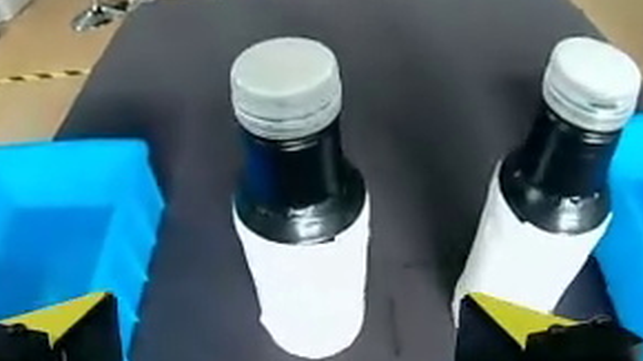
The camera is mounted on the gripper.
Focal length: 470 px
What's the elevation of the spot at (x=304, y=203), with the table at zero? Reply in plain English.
Its height is 144 mm.
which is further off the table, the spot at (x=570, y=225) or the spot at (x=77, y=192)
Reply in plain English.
The spot at (x=570, y=225) is higher.
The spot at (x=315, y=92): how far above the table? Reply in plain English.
It's 193 mm up.
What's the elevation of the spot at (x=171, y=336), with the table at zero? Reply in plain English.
It's 0 mm up.
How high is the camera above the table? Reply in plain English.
The camera is at 286 mm.
